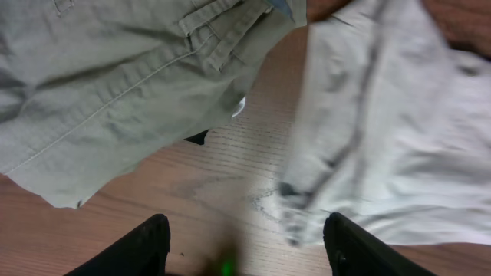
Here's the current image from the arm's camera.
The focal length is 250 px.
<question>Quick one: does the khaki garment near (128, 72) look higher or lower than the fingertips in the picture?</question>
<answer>higher</answer>
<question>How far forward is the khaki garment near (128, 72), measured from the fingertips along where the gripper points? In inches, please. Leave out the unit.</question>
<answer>3.4</answer>
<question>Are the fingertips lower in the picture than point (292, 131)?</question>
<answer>yes</answer>
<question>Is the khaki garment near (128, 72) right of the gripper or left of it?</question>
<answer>left</answer>
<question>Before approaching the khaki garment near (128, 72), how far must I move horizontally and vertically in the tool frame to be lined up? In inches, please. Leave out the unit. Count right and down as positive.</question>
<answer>(-2.9, -1.6)</answer>
